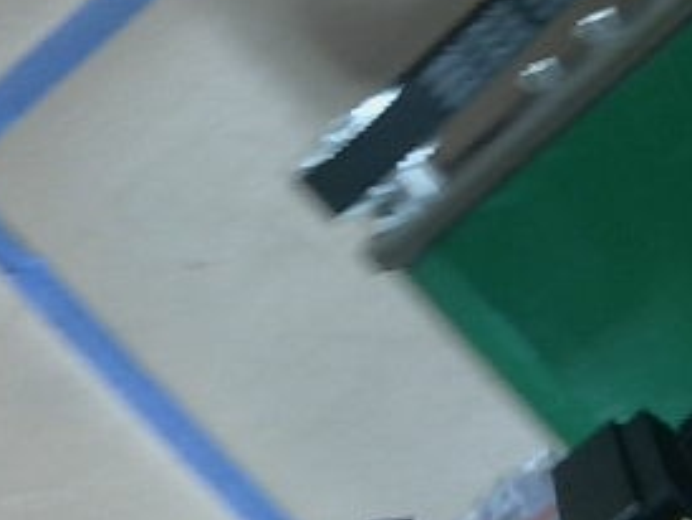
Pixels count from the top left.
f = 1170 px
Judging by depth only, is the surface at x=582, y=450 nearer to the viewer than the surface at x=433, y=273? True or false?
true
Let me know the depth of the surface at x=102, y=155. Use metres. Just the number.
0.286
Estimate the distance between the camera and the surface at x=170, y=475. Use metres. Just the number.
0.309
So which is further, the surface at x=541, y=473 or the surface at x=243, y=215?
surface at x=243, y=215
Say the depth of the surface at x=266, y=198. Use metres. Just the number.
0.287
